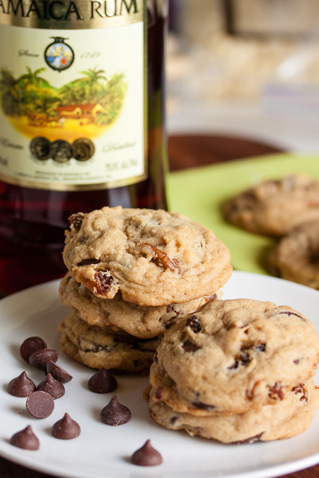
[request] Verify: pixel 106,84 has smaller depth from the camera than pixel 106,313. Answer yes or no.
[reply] no
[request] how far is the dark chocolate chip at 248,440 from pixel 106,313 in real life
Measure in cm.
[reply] 7.2 cm
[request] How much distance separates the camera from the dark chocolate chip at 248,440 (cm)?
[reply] 32.0 cm
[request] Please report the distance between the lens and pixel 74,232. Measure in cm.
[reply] 36.6 cm
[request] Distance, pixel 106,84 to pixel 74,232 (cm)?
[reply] 8.3 cm
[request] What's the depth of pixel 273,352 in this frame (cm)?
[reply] 32.0 cm
